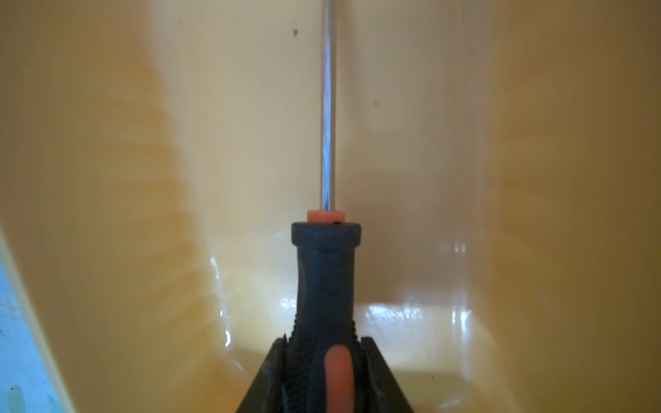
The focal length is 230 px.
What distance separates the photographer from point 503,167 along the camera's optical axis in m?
0.09

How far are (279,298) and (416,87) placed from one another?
11.7 centimetres

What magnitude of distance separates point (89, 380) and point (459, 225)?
0.16 metres

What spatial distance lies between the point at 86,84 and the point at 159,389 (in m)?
0.13

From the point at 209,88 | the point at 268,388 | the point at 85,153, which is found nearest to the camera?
the point at 268,388

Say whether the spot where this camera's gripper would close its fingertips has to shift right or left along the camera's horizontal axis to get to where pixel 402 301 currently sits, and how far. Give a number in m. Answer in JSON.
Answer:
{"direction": "right", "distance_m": 0.040}

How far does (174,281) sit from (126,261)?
0.02 m

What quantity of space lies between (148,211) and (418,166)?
124mm

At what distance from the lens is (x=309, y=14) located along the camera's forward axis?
94 millimetres

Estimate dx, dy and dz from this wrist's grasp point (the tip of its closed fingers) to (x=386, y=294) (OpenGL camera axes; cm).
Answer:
(3.2, 1.3, -2.2)

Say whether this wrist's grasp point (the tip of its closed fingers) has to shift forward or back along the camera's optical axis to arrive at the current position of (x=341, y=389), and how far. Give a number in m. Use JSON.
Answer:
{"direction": "back", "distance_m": 0.023}

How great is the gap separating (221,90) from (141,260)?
0.268 feet

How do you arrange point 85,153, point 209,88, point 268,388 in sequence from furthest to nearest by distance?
1. point 209,88
2. point 85,153
3. point 268,388

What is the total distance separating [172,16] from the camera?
105 millimetres

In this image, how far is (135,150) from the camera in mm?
103

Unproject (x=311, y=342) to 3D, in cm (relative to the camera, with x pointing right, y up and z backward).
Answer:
(-0.5, -4.0, -7.8)

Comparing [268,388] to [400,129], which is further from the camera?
[400,129]

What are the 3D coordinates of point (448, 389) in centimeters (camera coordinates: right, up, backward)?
(6.4, -8.5, -12.0)

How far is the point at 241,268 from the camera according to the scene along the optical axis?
0.432 ft

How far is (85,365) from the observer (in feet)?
0.28

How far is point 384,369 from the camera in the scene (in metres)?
0.07

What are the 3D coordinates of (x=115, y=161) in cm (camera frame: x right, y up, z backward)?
(-8.7, 2.0, -9.6)

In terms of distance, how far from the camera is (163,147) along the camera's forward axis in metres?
0.11

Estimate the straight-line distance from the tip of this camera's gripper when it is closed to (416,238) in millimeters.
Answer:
60

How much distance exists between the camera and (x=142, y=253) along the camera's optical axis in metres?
0.10

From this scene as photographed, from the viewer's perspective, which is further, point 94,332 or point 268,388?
point 94,332
